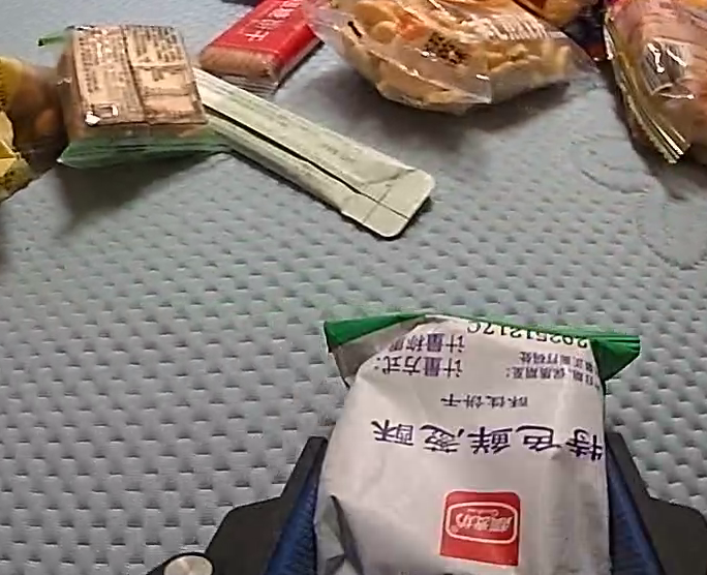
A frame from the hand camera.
In this image, which is closer: the spot at 468,281 or the spot at 411,112? Answer in JSON. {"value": "spot at 468,281"}
closer one? the spot at 571,570 / the spot at 400,261
Answer in JSON. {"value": "spot at 571,570"}
Give the range difference of the spot at 535,132 relative to the spot at 615,520. In inches, please. Answer in JSON. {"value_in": 5}
From this vantage point, how far off is the spot at 486,428 in inches? Answer in JSON. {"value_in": 4}
Measure the spot at 535,132 to the spot at 571,570, straight line. In inches, please. Answer in JSON. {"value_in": 7}
Estimate the real-world distance between the spot at 400,261 and the spot at 615,520. In inches, please. Answer in JSON. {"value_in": 4}
